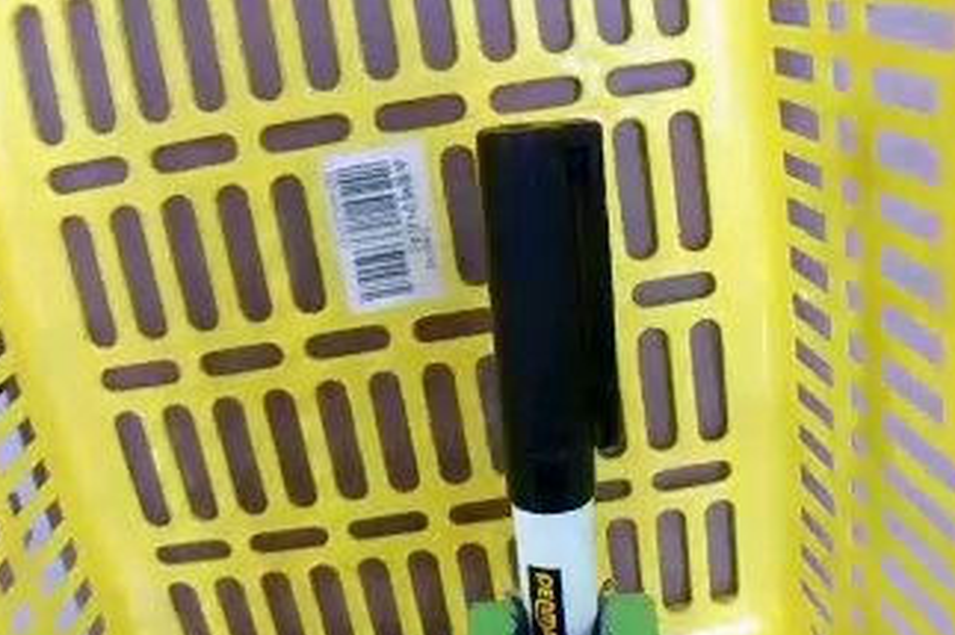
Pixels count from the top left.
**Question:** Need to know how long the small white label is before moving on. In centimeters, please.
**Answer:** 4cm

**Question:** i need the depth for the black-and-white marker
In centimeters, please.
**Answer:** 13cm

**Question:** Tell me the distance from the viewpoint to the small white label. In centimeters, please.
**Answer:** 26cm

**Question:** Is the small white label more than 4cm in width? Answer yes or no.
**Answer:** no

